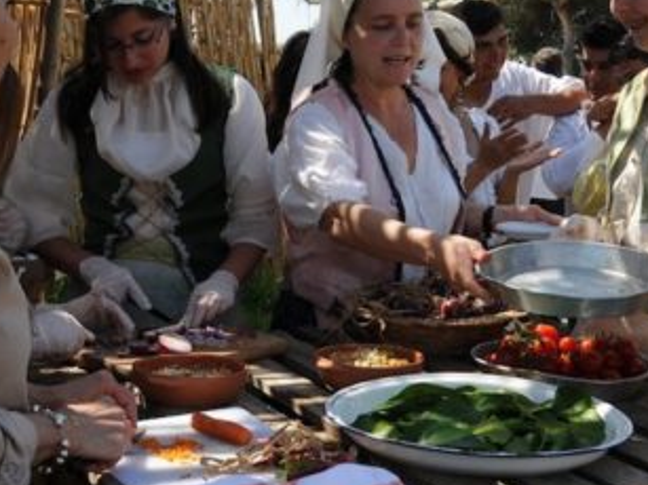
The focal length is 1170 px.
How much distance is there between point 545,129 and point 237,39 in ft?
10.2

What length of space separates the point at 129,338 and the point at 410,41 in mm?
1123

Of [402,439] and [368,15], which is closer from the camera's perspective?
[402,439]

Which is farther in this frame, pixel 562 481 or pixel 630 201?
pixel 630 201

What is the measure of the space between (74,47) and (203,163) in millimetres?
4531

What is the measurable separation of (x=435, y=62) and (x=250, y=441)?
6.12ft

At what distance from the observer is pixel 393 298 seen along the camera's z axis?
2.88m

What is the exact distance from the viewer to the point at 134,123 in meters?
3.34

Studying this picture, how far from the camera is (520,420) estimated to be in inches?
81.2

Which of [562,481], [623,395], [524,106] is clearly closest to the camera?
[562,481]

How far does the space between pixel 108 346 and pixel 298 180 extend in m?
0.71

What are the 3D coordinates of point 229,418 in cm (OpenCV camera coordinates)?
(-18, 34, 228)

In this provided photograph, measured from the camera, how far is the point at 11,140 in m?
3.44

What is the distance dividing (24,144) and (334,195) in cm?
104

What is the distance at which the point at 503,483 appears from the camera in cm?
199

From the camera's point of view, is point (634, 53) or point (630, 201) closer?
point (630, 201)

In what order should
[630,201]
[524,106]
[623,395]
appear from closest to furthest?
[623,395] → [630,201] → [524,106]

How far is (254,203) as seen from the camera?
342 cm

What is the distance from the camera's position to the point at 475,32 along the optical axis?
623 centimetres

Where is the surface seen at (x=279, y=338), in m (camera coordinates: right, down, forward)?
(-0.11, 0.23, 2.88)

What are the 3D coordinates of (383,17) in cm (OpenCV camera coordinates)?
(16, -62, 321)

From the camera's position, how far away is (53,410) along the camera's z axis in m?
2.04

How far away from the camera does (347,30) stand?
10.9 feet
